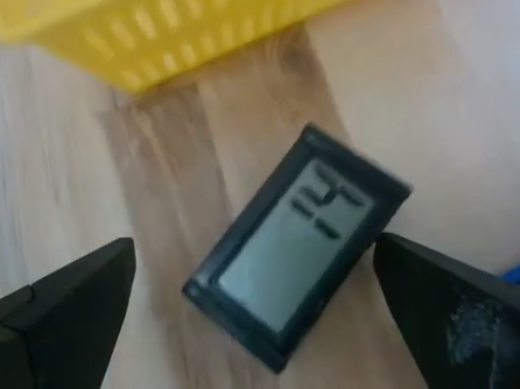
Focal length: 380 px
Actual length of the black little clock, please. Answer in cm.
6.1

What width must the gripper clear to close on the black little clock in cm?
3.3

